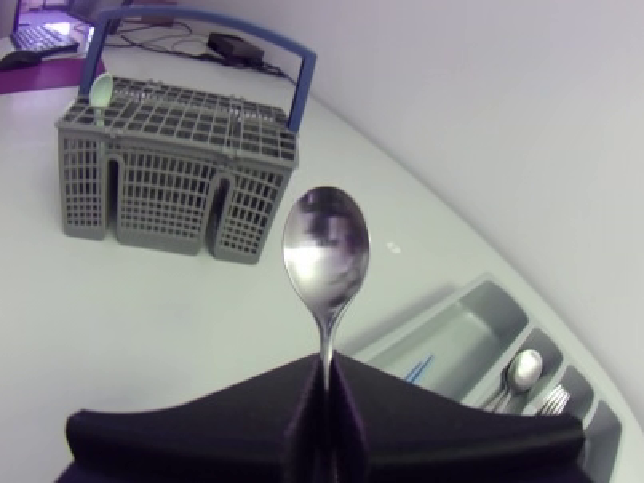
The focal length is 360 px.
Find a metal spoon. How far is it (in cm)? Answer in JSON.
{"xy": [325, 245], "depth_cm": 11.8}
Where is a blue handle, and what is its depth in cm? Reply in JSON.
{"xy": [165, 10], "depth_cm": 22.6}
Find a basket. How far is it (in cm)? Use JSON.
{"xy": [179, 155], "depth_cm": 26.6}
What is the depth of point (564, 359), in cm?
35.5
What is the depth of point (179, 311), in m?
0.290
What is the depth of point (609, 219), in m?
0.477
